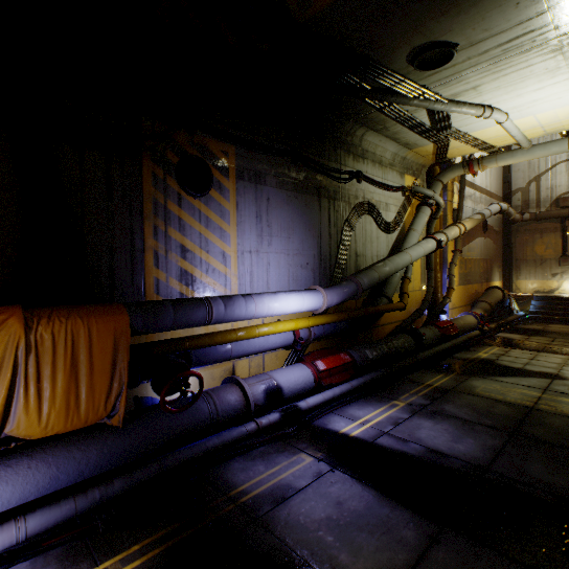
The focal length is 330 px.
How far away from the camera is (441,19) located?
587cm

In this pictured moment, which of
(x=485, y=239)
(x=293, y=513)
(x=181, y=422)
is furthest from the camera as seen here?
(x=485, y=239)

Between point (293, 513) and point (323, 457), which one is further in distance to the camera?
point (323, 457)

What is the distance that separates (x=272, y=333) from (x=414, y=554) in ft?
12.9

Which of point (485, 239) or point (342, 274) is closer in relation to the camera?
point (342, 274)

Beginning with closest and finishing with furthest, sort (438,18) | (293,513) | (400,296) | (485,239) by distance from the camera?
(293,513), (438,18), (400,296), (485,239)

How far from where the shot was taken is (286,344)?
7.49 meters

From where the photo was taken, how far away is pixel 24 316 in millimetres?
3663

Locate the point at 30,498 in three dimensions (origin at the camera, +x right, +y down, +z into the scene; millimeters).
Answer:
(-2913, 2453, 3725)

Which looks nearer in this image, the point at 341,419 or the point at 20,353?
the point at 20,353

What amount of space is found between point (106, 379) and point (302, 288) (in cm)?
551

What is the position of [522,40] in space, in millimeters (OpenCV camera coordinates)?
(4513, -4655, 6556)

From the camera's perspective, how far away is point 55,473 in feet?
12.8

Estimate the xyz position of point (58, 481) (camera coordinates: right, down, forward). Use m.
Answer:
(-2.71, 2.36, 3.90)

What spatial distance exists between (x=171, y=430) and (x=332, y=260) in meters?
6.41

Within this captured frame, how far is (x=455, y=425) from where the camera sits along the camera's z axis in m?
6.33

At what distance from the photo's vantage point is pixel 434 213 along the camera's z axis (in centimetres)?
1387

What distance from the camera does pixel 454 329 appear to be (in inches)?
512

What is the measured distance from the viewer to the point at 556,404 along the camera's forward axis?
7323mm

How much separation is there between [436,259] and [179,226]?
11.8 metres

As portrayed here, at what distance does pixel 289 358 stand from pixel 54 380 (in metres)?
5.44

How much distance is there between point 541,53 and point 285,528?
9592 millimetres

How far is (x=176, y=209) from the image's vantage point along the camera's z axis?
6.28 m
